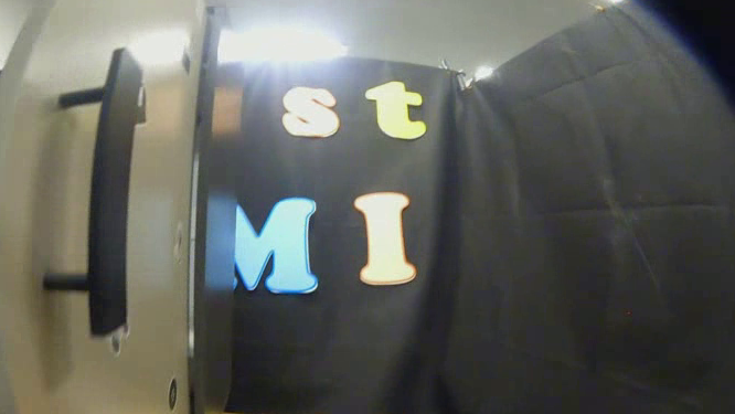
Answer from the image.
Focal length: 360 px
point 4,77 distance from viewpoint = 0.08 m.
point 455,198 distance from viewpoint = 1.09 m.
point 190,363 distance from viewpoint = 0.38 m.
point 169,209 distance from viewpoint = 0.31 m.
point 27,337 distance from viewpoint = 0.08 m.
